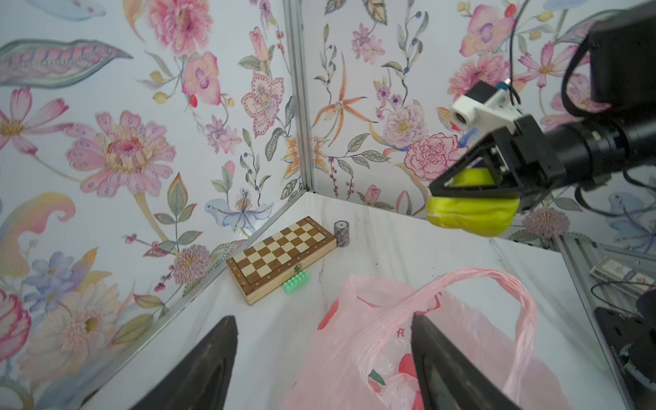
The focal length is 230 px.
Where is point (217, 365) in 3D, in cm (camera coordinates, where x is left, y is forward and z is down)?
(3.7, 7.9, 5.3)

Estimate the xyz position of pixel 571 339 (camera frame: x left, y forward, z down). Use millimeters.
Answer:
(-412, 383, 218)

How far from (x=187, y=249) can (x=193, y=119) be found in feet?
0.883

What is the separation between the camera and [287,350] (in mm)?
394

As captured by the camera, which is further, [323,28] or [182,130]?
[323,28]

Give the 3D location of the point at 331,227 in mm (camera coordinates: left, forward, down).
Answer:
(-19, 655, 74)

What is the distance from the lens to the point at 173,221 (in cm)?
48.2

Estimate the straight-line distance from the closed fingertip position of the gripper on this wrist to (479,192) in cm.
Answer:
20.8

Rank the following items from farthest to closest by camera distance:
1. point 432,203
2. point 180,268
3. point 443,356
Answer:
point 180,268, point 432,203, point 443,356

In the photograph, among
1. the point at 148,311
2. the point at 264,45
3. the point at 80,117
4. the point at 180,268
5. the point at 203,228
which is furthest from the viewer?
the point at 264,45

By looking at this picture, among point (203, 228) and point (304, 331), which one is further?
point (203, 228)

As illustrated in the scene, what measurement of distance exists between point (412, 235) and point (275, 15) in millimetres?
653

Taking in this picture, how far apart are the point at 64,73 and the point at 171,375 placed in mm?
444

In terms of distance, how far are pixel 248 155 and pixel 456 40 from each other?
55.9 centimetres

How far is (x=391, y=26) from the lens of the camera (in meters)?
0.554

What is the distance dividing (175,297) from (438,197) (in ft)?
1.829

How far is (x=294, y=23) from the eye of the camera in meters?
0.639

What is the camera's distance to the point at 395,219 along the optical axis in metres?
0.672

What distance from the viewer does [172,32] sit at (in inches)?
16.22

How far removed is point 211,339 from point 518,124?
0.284m

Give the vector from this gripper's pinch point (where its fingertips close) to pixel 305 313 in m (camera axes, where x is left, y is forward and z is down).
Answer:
(0.038, 0.353, 0.156)

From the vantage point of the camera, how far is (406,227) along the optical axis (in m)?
0.639

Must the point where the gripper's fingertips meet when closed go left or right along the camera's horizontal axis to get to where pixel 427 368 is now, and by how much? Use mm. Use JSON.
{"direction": "right", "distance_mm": 37}

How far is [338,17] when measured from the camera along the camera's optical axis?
0.600 m

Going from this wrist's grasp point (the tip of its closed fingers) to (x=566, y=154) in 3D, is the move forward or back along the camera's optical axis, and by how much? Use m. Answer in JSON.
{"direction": "forward", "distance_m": 0.110}

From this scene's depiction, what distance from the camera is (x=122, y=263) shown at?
41.0 cm
